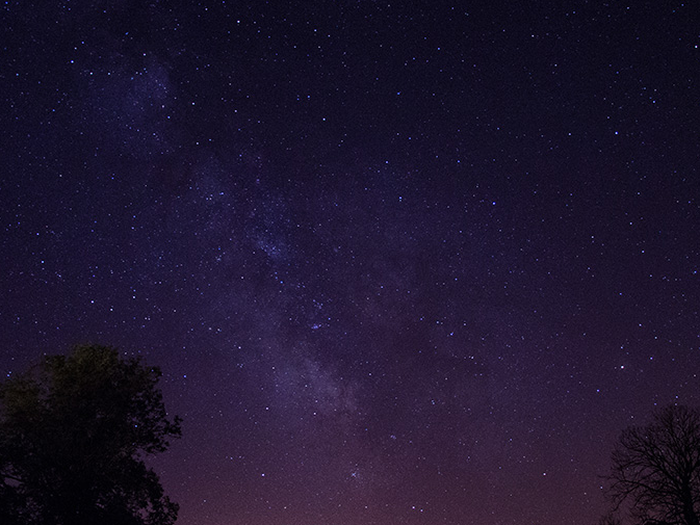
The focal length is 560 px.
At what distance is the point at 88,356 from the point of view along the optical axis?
2234cm

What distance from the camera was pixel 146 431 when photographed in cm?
2223

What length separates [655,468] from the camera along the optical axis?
2242cm

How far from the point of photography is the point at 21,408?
69.8ft

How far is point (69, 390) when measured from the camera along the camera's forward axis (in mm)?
21674

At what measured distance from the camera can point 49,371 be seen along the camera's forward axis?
72.0 ft
